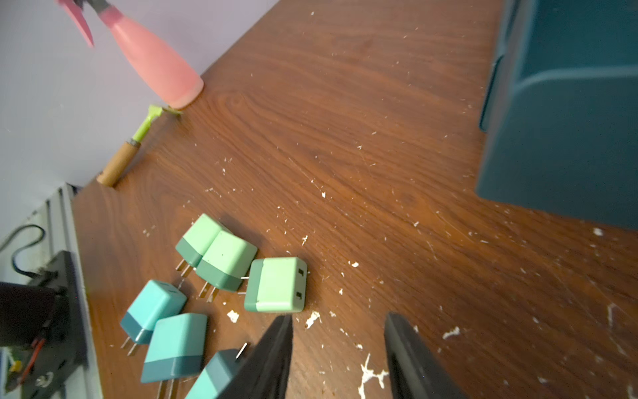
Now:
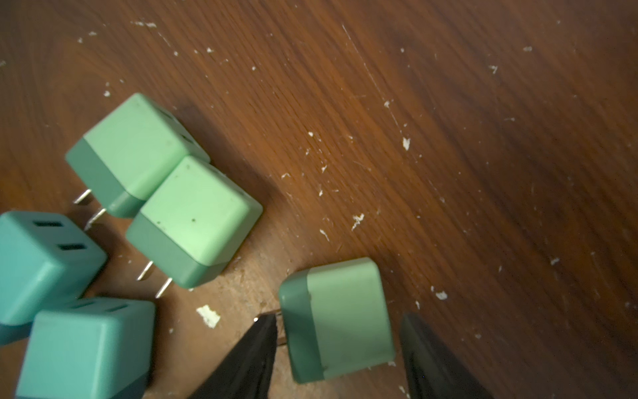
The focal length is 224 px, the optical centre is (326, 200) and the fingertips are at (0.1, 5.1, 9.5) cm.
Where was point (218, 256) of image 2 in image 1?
[234, 269]
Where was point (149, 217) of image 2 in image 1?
[205, 260]
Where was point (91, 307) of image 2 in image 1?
[179, 314]
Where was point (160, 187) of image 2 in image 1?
[210, 246]
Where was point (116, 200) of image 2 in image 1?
[193, 258]
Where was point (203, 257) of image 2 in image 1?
[226, 270]
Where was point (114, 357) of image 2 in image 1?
[186, 333]
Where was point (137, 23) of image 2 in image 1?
[205, 190]
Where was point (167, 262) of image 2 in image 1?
[212, 278]
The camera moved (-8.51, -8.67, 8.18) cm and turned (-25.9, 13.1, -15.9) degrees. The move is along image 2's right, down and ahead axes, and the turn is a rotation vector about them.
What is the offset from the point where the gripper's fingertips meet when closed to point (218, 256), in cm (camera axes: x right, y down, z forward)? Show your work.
In image 1: (234, 269)
Lens distortion: small
Without the rotation = (234, 269) rotated by (25.9, -13.1, 15.9) degrees = (165, 129)
Disparity in y = 129 - 256 = -127 px
Pixels from centre = 129 - 200 = -71 px
Depth = (focal length * move down - pixels from centre * move ahead) / disparity = (224 * (-8.67) - (-71) * 8.18) / (-127) = (-1942.08 - (-580.78)) / (-127) = -1361.3 / (-127) = 10.7 cm
Right of the camera ~ -5.2 cm
Down from the camera ~ 2.5 cm
Offset = (right, down, depth) - fingertips = (-5.2, 2.5, 10.7) - (0.1, 5.1, 9.5) = (-5.3, -2.6, 1.2) cm
Between the fingers? no
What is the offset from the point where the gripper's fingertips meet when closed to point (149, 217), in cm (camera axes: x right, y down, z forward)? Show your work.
In image 1: (205, 260)
Lens distortion: small
Without the rotation = (205, 260) rotated by (25.9, -13.1, 15.9) degrees = (125, 108)
Disparity in y = 108 - 217 = -109 px
Pixels from centre = 108 - 200 = -92 px
Depth = (focal length * move down - pixels from centre * move ahead) / disparity = (224 * (-8.67) - (-92) * 8.18) / (-109) = (-1942.08 - (-752.56)) / (-109) = -1189.52 / (-109) = 10.9 cm
Right of the camera = (x - centre x) * depth / focal length = (149 - 326) * 10.9 / 224 = -8.6 cm
Down from the camera = (y - centre y) * depth / focal length = (217 - 200) * 10.9 / 224 = 0.8 cm
Offset = (right, down, depth) - fingertips = (-8.6, 0.8, 10.9) - (0.1, 5.1, 9.5) = (-8.7, -4.3, 1.4) cm
Between the fingers? no
